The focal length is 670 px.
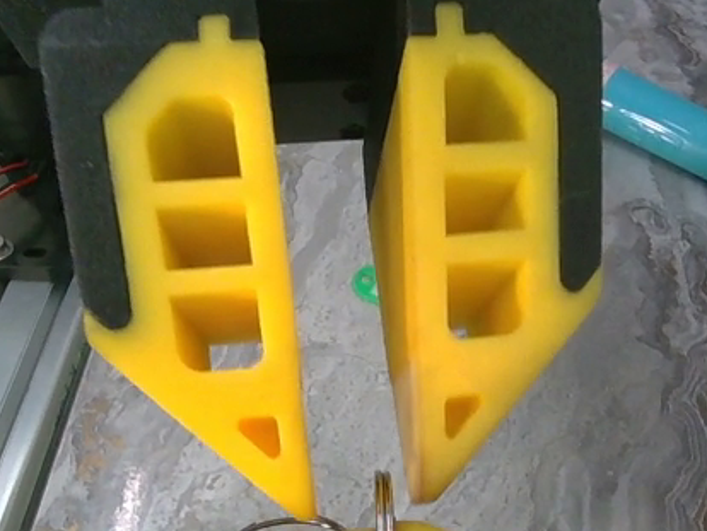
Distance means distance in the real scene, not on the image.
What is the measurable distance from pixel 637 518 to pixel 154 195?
0.792ft

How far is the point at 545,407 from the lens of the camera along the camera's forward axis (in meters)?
0.28

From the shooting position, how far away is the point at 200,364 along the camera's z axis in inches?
3.61

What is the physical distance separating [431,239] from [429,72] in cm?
2.1

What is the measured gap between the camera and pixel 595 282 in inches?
3.50

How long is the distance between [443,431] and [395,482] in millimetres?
186

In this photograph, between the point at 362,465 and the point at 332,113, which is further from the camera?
the point at 362,465

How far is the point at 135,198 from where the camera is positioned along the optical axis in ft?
0.27

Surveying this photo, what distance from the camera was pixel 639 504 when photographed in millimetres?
254

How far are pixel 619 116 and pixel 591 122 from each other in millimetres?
326

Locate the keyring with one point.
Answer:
[383,501]

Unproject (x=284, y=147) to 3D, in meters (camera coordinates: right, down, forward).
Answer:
(-0.040, -0.069, 0.400)

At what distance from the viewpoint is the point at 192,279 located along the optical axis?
0.273 feet

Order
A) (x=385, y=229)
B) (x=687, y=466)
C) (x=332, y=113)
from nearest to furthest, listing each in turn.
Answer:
(x=385, y=229) < (x=332, y=113) < (x=687, y=466)

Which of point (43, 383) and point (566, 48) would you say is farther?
point (43, 383)

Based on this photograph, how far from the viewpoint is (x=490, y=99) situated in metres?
0.09

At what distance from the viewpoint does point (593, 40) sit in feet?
0.29

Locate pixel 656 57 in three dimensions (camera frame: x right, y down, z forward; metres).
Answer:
(0.213, -0.146, 0.468)
